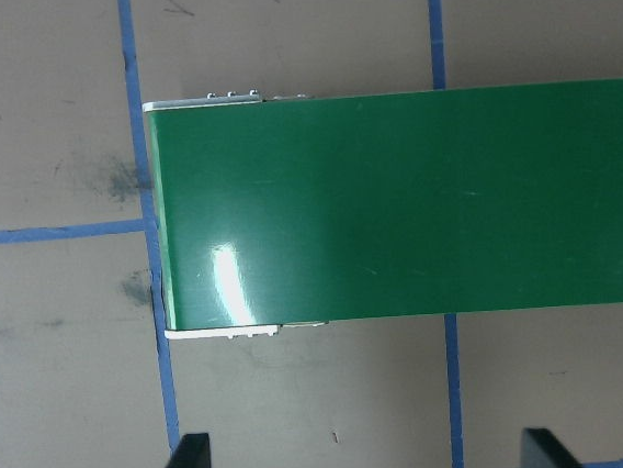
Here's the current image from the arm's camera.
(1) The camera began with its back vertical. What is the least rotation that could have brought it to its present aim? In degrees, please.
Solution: 85°
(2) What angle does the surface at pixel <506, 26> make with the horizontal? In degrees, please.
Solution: 0°
